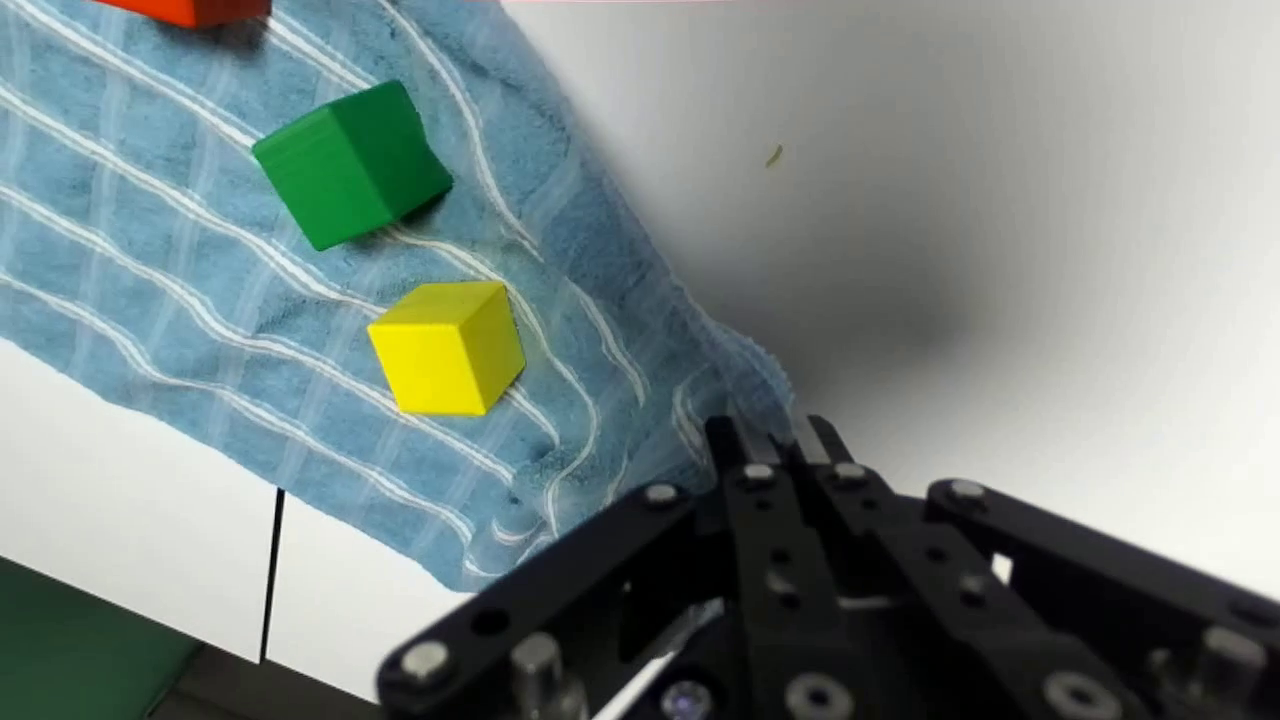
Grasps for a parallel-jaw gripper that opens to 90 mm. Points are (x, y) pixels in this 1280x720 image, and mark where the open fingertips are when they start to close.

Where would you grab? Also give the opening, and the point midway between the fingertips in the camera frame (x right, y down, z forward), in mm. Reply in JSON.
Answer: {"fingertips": [[321, 91], [411, 223]], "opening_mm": 65, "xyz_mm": [-117, -89, 307]}

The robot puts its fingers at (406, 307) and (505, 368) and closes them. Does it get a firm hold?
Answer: No

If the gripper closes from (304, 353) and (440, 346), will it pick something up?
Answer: No

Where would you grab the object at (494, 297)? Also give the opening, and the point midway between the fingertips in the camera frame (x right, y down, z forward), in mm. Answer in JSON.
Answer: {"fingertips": [[381, 287], [527, 387]], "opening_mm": 87, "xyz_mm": [-87, -10, 345]}

